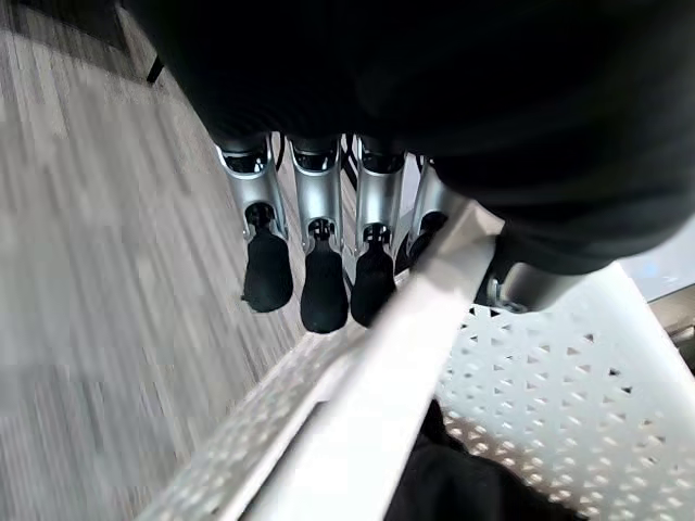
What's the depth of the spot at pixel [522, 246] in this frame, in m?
It's 0.087 metres away.

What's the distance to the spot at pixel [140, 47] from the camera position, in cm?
The camera is 97.4 centimetres from the spot at pixel [140, 47].

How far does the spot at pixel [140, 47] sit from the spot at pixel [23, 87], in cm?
Estimated: 40.5 centimetres.

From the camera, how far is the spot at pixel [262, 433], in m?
The depth is 0.130 metres.

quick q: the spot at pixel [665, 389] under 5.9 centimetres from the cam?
no

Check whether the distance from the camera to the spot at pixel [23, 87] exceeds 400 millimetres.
yes

